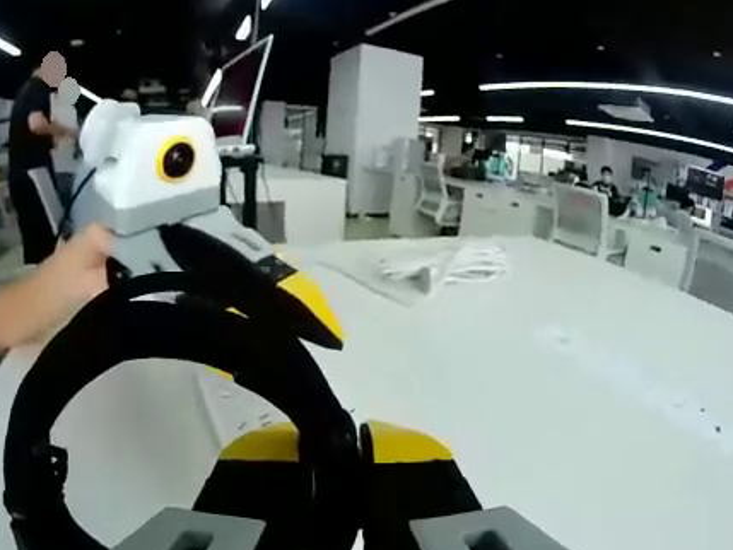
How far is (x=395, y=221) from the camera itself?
13.788ft

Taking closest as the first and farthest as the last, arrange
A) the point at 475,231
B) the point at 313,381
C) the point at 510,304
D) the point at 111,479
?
the point at 313,381 < the point at 111,479 < the point at 510,304 < the point at 475,231

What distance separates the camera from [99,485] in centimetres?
14.6

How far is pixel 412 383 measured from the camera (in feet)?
0.99

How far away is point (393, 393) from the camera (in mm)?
285

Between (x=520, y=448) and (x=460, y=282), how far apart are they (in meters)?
0.35

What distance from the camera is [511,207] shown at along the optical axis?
2650mm

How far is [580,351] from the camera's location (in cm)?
36.3

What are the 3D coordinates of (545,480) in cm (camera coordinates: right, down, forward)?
(12.2, 13.7, 19.2)

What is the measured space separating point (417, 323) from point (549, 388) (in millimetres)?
168

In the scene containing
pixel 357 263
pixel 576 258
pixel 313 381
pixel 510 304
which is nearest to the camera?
pixel 313 381

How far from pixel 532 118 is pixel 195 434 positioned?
5.79 meters

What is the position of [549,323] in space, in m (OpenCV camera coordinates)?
(0.242, 0.064, 0.432)

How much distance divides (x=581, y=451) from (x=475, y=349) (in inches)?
6.52

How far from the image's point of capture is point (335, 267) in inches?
22.90

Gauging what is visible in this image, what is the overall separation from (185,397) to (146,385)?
4.0 centimetres

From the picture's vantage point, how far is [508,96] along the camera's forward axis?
4710 millimetres

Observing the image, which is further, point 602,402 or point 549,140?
point 549,140

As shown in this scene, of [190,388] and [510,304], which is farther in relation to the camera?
[510,304]

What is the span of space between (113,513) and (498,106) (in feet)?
19.18

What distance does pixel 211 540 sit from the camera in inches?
2.03

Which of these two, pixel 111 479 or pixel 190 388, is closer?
pixel 111 479

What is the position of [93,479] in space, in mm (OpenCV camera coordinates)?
(-165, 128, 148)
